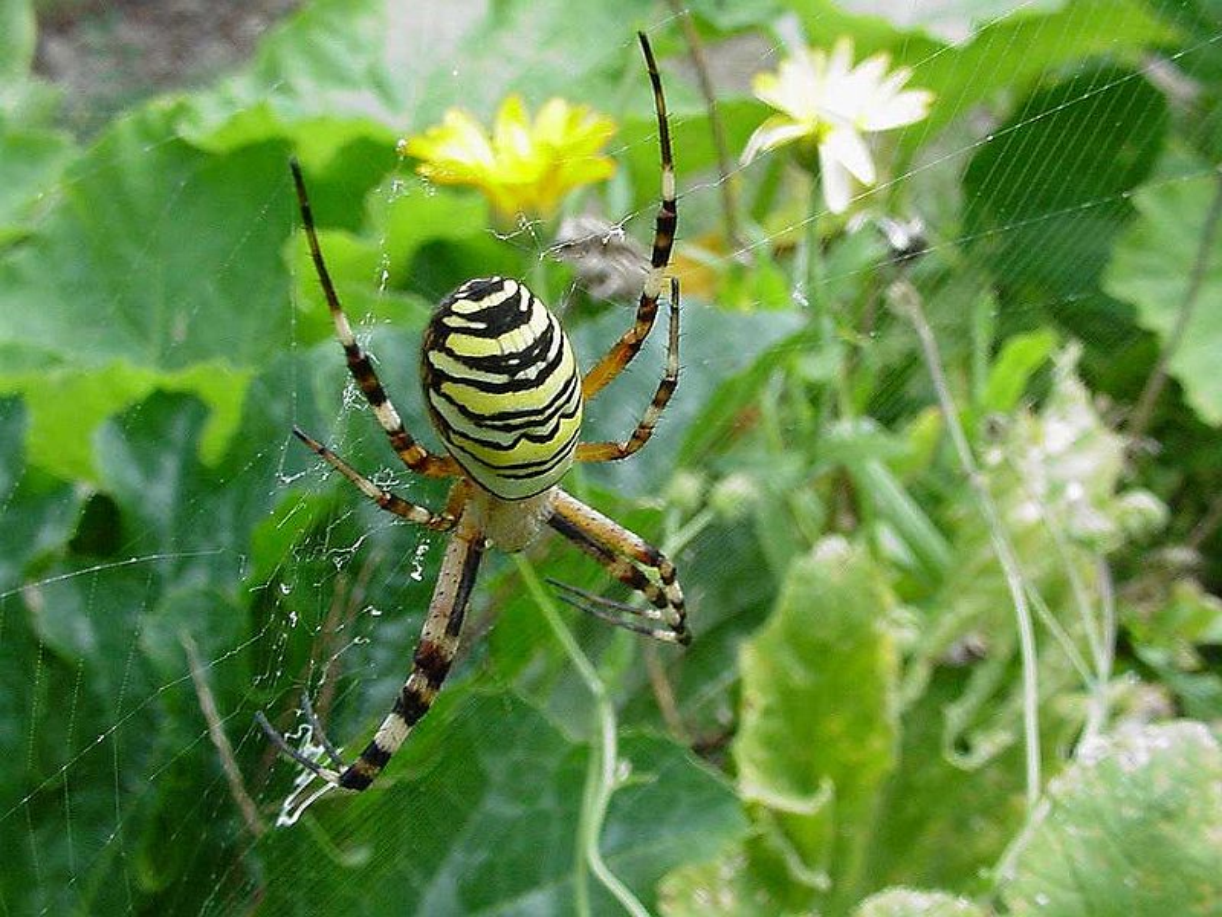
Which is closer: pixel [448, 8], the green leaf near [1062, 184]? the green leaf near [1062, 184]
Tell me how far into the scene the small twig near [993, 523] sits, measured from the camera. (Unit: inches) 11.9 in
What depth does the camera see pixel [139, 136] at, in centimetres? 32.8 cm
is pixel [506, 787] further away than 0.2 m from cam yes
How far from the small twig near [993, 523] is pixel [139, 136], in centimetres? 14.4 cm
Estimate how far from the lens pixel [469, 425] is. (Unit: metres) 0.208 m
